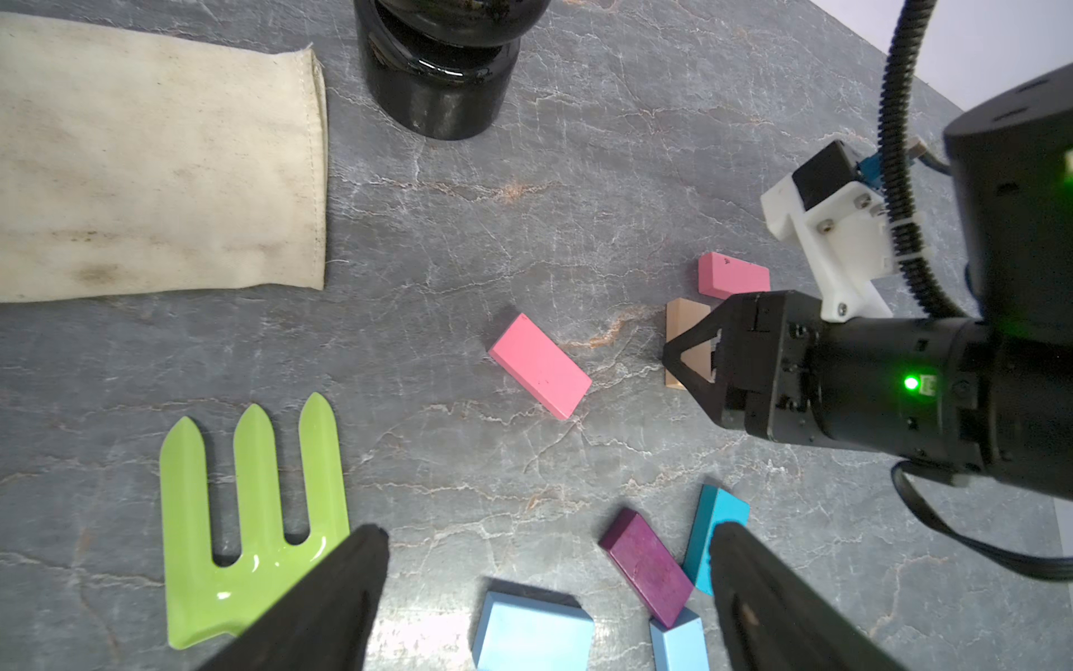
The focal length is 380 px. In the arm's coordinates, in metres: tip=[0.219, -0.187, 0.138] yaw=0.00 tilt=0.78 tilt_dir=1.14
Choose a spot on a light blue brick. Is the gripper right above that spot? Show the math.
Light blue brick: pixel (534, 634)
Spot straight below the gripper: (452, 478)
Error right in the picture ~ 0.044 m
Error up in the picture ~ -0.073 m
Picture right, in the arm's axes = (cos(yaw), sin(yaw)) = (cos(0.00), sin(0.00)) = (1.000, 0.000)
Picture up, in the arm's axes = (-sin(yaw), cos(yaw)) = (0.000, 1.000)
Move = error right * picture right + error up * picture up = 0.044 * (1.000, 0.000) + (-0.073) * (0.000, 1.000) = (0.044, -0.073) m
Target = tip + move = (0.219, -0.187) + (0.044, -0.073) = (0.263, -0.260) m
Length of the move = sqrt(0.044**2 + (-0.073)**2) = 0.085 m
Lined up (within 0.02 m)? 0.085 >= 0.02, so no
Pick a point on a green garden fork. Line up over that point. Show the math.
Green garden fork: pixel (218, 599)
Spot straight below the gripper: (452, 478)
Error right in the picture ~ -0.098 m
Error up in the picture ~ -0.041 m
Picture right, in the arm's axes = (cos(yaw), sin(yaw)) = (cos(0.00), sin(0.00)) = (1.000, 0.000)
Picture up, in the arm's axes = (-sin(yaw), cos(yaw)) = (0.000, 1.000)
Move = error right * picture right + error up * picture up = -0.098 * (1.000, 0.000) + (-0.041) * (0.000, 1.000) = (-0.098, -0.041) m
Target = tip + move = (0.219, -0.187) + (-0.098, -0.041) = (0.121, -0.228) m
Length of the move = sqrt((-0.098)**2 + (-0.041)**2) = 0.106 m
Already lined up (within 0.02 m)? 0.106 >= 0.02, so no
